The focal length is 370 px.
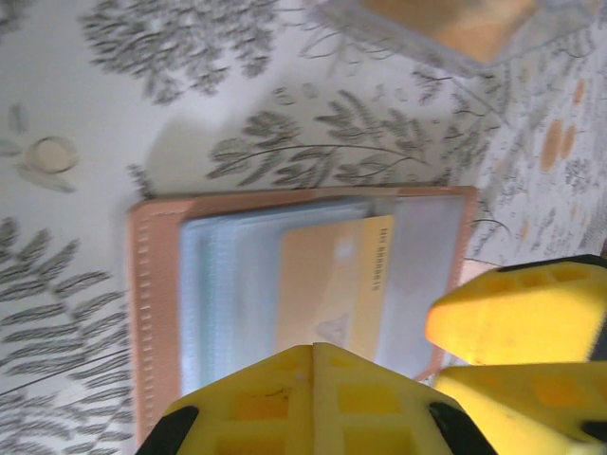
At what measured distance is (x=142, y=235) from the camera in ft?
0.298

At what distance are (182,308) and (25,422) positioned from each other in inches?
1.66

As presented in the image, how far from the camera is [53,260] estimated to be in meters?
0.081

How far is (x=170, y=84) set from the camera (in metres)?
0.088

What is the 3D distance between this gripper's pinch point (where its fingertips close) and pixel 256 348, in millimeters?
26

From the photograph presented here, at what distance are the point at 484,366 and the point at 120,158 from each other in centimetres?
10.8

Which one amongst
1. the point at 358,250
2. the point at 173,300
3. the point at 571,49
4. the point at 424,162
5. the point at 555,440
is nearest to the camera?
the point at 555,440

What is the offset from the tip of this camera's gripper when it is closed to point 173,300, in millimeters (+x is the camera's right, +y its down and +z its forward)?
(-37, -15, 4)

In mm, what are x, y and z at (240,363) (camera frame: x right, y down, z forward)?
(-20, 41, 111)

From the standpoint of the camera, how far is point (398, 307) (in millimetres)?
163

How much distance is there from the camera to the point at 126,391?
100 mm

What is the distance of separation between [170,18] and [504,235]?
9.85 inches

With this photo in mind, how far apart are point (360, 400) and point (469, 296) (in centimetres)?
8.3

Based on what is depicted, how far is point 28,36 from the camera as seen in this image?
0.226ft

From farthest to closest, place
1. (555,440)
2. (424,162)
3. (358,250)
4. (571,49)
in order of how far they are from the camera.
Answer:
1. (571,49)
2. (424,162)
3. (358,250)
4. (555,440)

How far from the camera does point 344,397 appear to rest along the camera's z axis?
0.072 meters

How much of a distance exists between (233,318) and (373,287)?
6.2 centimetres

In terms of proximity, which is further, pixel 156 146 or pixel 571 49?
pixel 571 49

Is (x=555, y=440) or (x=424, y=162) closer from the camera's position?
(x=555, y=440)

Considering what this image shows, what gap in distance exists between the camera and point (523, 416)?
82 mm

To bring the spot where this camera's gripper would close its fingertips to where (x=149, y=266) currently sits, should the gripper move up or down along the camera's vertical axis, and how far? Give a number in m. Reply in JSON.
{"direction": "up", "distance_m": 0.025}

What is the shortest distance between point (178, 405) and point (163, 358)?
0.039 metres

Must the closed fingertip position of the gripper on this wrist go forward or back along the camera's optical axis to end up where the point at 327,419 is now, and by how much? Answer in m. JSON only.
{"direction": "back", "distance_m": 0.034}

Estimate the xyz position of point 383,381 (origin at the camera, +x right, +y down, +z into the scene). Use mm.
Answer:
(15, 30, 71)

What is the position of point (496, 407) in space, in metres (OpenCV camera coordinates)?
(0.046, 0.043, 0.088)

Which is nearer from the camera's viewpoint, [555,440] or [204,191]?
[555,440]

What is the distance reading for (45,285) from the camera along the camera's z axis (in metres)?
0.081
